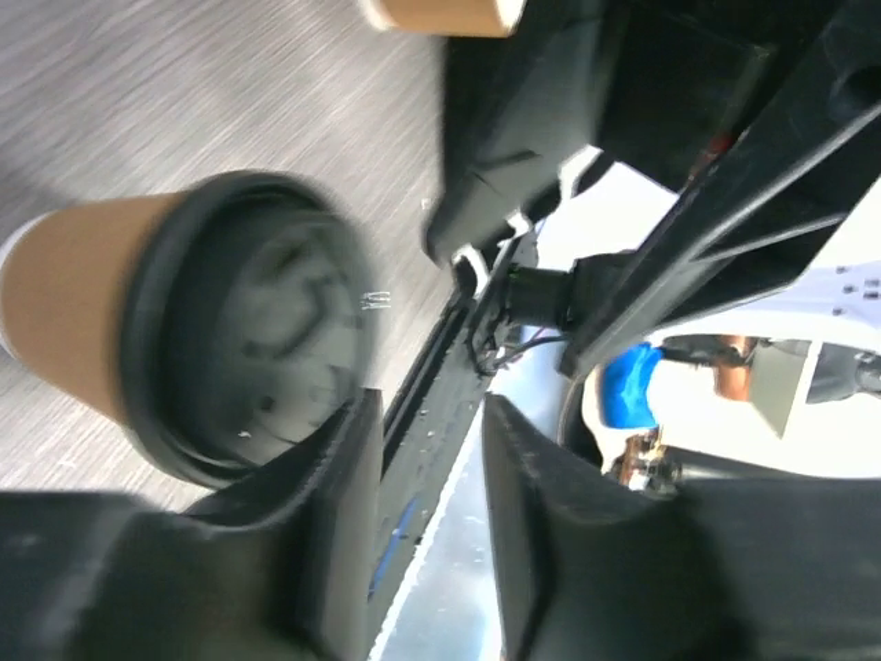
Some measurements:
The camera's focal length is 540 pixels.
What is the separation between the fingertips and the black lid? about 5.5 cm
